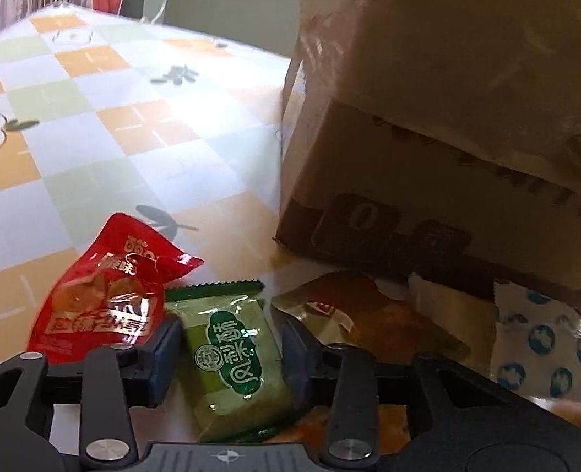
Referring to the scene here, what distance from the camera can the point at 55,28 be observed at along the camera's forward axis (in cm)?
33.0

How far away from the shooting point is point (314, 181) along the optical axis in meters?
0.185

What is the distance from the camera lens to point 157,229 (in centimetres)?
20.7

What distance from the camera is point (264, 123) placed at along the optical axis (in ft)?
0.997

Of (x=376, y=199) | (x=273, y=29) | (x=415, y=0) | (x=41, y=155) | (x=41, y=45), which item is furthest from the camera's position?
(x=273, y=29)

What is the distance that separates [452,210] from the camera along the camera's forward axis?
189 mm

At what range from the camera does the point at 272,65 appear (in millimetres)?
382

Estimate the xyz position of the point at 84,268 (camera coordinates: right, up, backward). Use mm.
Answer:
(-91, -15, -168)

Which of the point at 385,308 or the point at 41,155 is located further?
the point at 41,155

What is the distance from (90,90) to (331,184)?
0.208 meters

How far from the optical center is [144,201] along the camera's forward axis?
21.7 centimetres

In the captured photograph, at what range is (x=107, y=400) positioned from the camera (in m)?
0.072

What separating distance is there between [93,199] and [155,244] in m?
0.052

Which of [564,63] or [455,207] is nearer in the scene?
[564,63]

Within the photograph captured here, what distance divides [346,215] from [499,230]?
3.30 inches

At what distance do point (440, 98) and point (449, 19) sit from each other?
32 mm

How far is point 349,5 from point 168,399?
0.573 feet

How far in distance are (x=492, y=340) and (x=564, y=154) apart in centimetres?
10.0

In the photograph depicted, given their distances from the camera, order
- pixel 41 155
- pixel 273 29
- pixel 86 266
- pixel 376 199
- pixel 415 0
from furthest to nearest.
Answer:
1. pixel 273 29
2. pixel 41 155
3. pixel 376 199
4. pixel 86 266
5. pixel 415 0

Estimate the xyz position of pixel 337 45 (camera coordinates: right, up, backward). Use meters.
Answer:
(0.022, 0.078, -0.158)

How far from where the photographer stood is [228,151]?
0.879ft

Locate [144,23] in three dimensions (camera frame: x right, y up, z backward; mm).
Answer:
(-151, 231, -382)
